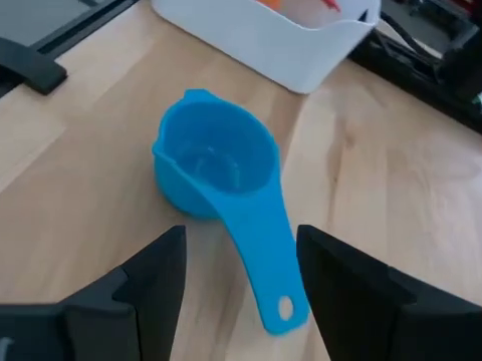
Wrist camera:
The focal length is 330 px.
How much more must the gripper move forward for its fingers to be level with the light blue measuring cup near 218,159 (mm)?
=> 108 millimetres
